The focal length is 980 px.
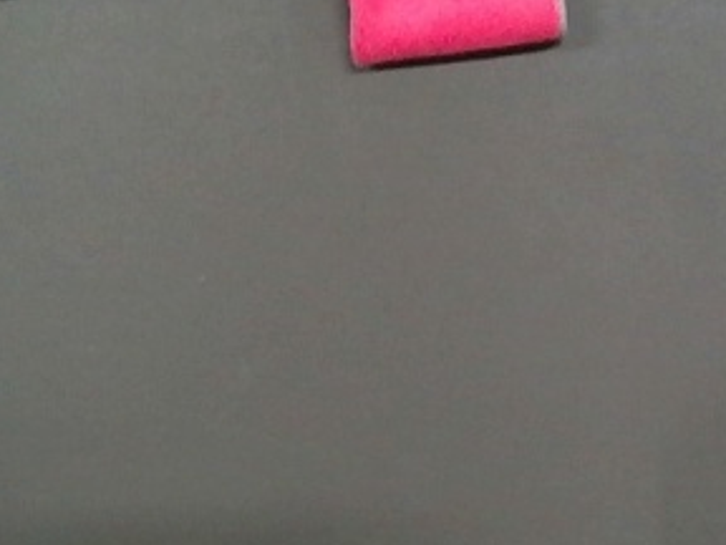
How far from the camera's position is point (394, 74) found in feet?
1.877

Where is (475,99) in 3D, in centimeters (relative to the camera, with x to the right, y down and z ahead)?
(6.6, -9.8, 56.7)

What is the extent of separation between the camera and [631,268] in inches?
22.15

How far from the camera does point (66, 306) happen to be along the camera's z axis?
61.9 centimetres

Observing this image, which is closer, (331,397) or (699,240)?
(699,240)

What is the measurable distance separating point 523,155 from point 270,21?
0.534 ft

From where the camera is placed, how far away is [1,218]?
619 mm

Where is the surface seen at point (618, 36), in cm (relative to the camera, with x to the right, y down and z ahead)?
(14.5, -13.2, 55.1)

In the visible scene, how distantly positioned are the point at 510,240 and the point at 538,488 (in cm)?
15.2

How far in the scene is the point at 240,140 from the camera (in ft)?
1.936

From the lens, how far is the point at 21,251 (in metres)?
0.619

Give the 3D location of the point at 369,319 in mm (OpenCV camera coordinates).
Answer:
(5, 29, 589)

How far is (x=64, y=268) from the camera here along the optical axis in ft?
2.022

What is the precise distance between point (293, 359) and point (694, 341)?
241 millimetres

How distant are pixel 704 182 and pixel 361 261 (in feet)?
0.672

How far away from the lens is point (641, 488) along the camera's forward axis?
0.574 metres

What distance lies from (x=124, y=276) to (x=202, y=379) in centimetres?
7.8

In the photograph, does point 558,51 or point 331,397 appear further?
point 331,397

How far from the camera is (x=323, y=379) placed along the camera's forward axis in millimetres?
598

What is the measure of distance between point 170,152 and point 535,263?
0.225 meters
